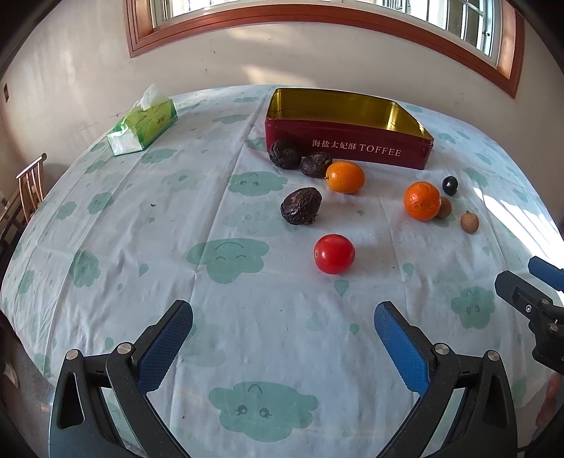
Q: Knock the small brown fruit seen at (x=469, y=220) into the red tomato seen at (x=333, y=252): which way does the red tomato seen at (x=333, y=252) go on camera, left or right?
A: left
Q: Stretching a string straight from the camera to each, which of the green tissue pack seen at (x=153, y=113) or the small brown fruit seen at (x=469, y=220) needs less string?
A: the small brown fruit
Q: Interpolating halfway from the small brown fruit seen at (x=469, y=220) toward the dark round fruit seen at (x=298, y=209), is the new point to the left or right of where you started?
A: left
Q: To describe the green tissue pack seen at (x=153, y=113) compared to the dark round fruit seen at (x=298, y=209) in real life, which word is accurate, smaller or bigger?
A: bigger
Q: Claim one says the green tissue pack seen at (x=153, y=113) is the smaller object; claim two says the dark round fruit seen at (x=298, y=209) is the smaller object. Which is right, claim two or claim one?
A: claim two
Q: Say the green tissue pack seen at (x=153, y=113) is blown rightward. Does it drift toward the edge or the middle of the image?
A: the middle
